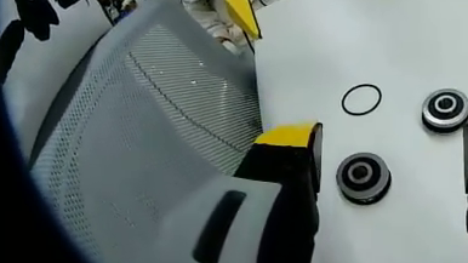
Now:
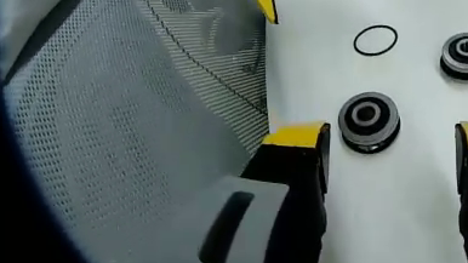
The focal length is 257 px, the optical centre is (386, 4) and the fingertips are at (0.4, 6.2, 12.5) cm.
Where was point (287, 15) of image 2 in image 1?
[276, 70]
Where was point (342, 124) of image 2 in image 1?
[340, 181]
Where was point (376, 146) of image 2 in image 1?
[371, 198]
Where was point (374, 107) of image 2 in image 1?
[366, 166]
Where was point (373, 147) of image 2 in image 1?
[369, 199]
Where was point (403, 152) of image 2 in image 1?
[396, 203]
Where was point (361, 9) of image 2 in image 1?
[345, 66]
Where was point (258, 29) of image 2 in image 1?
[250, 90]
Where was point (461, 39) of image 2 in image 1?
[439, 96]
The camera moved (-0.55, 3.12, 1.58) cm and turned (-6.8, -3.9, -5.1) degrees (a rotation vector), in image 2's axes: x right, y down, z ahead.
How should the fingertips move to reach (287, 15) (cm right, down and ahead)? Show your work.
Same point in image 1: (276, 70)
Lens distortion: too large to triangulate
Depth ~ 32.2 cm
Right of the camera ~ -13.0 cm
Down from the camera ~ 1.4 cm
From the fingertips = (right, down, depth) - fingertips = (-13.0, 1.4, 32.2) - (0.4, 6.2, 12.5) = (-13.4, -4.8, 19.7) cm
If I closed now, would that point be between the fingertips? no
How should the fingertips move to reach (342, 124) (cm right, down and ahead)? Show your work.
Same point in image 1: (340, 181)
Lens distortion: too large to triangulate
Depth ~ 15.8 cm
Right of the camera ~ -2.9 cm
Down from the camera ~ 8.1 cm
From the fingertips = (right, down, depth) - fingertips = (-2.9, 8.1, 15.8) - (0.4, 6.2, 12.5) = (-3.3, 1.9, 3.3) cm
If I closed now, would that point be between the fingertips? no
